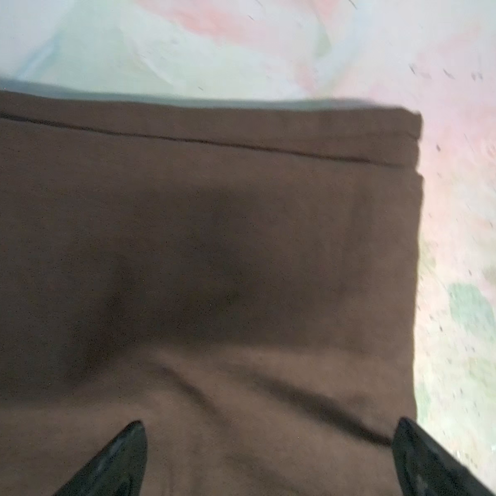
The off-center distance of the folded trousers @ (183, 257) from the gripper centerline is 4.9 cm to the left.
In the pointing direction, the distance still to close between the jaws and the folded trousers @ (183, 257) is 8.9 cm.
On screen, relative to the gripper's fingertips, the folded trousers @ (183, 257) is higher.
